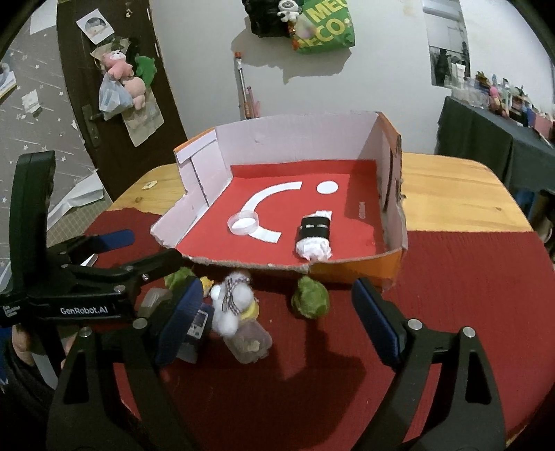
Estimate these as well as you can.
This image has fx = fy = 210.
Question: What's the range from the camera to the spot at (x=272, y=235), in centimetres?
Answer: Around 26.0 centimetres

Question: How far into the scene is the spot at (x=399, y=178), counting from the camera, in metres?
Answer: Around 0.176 metres

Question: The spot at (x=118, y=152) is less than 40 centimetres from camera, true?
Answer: Nope

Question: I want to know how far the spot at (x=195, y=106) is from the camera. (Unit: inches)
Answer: Around 52.7 inches

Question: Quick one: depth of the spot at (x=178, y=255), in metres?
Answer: Around 0.153 metres

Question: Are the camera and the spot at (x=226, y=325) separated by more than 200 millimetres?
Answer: Nope

